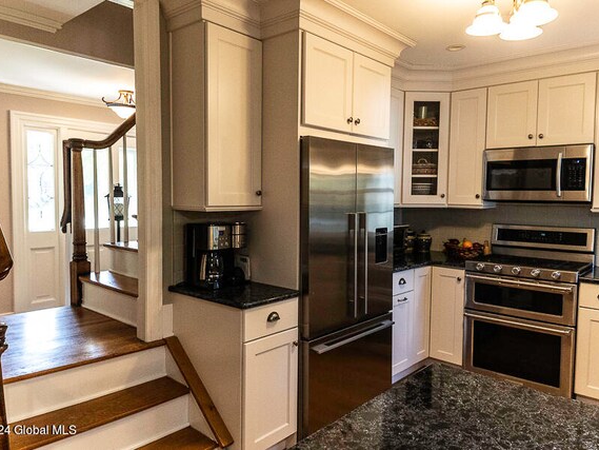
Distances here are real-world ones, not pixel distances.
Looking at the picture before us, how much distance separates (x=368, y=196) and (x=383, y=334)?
38.3 inches

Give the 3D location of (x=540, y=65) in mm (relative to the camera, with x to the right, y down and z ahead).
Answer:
(1894, -1249, 3350)

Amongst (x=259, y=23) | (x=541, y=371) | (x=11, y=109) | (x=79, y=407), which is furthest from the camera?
(x=11, y=109)

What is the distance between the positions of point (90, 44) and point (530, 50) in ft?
10.7

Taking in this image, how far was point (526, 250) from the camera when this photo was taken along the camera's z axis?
3.73 meters

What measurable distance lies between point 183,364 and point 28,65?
333 cm

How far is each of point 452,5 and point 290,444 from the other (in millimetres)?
2711

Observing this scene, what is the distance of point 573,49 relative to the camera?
124 inches

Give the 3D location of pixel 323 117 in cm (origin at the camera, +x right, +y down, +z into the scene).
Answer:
(14, -64, 257)

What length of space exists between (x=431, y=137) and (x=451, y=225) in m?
0.94

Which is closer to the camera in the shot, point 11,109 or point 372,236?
point 372,236

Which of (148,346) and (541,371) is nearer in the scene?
(148,346)

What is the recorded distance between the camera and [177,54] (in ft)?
8.18

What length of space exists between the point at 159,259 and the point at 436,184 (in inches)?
99.4

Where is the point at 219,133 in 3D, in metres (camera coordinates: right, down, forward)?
(-0.44, -0.51, 2.41)

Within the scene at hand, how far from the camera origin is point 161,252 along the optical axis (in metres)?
2.54

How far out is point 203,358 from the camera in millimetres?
2442

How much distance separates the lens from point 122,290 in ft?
9.58

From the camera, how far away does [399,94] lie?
3.73m

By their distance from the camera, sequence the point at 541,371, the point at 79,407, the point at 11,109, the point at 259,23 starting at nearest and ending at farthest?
the point at 79,407 < the point at 259,23 < the point at 541,371 < the point at 11,109

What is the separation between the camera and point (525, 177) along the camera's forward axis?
345cm

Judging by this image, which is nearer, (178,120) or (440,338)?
(178,120)

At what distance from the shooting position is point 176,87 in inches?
99.3
